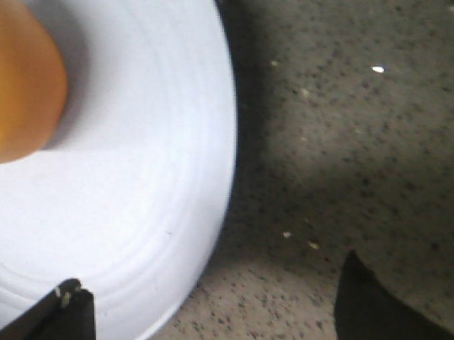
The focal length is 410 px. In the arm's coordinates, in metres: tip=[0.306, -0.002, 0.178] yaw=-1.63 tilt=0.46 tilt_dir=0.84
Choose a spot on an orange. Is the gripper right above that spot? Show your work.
Orange: at (1, 75)
Where the gripper would land: (268, 253)
Gap right in the image ~ -0.084 m
Gap up in the image ~ 0.073 m
Image right, in the arm's axes = (cos(yaw), sin(yaw)) = (cos(-1.63), sin(-1.63)) = (-0.059, -0.998)
Image up, in the arm's axes = (-sin(yaw), cos(yaw)) = (0.998, -0.059)
Move = gap right * image right + gap up * image up = -0.084 * (-0.059, -0.998) + 0.073 * (0.998, -0.059) = (0.078, 0.080) m
Target = tip + move = (0.306, -0.002) + (0.078, 0.080) = (0.384, 0.078) m
Length of the move = sqrt(0.078**2 + 0.080**2) = 0.112 m
Lined up (within 0.02 m)? 0.112 >= 0.02, so no
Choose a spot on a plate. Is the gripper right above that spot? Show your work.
Plate: at (117, 208)
Where the gripper would land: (268, 253)
Gap right in the image ~ -0.071 m
Gap up in the image ~ 0.019 m
Image right, in the arm's axes = (cos(yaw), sin(yaw)) = (cos(-1.63), sin(-1.63)) = (-0.059, -0.998)
Image up, in the arm's axes = (-sin(yaw), cos(yaw)) = (0.998, -0.059)
Move = gap right * image right + gap up * image up = -0.071 * (-0.059, -0.998) + 0.019 * (0.998, -0.059) = (0.023, 0.070) m
Target = tip + move = (0.306, -0.002) + (0.023, 0.070) = (0.329, 0.068) m
Length of the move = sqrt(0.023**2 + 0.070**2) = 0.074 m
Lined up (within 0.02 m)? 0.074 >= 0.02, so no
